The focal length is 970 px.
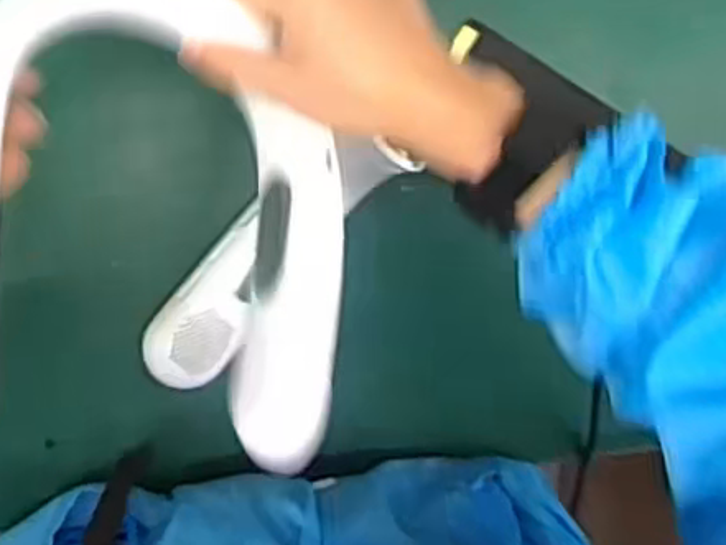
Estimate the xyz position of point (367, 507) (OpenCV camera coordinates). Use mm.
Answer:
(-1, 122, 535)

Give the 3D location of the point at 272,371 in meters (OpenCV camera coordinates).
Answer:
(-0.042, 0.044, 0.438)

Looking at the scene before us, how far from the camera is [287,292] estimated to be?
0.440 meters

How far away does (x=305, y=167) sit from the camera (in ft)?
1.474

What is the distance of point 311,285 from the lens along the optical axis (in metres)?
0.439

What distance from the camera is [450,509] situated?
0.549 m

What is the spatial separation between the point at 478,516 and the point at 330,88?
24.8 cm

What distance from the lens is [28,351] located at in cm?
60.4

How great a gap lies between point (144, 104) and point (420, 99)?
0.222 m

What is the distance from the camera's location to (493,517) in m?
0.552

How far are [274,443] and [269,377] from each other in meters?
0.028

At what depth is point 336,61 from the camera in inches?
16.65

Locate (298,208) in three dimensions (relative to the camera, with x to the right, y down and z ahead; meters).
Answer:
(-0.030, -0.029, 0.444)

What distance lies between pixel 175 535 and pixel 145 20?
25.4 centimetres

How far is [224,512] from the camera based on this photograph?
19.76 inches

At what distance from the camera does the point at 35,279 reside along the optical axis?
60.0 cm

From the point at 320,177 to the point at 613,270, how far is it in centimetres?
12.7
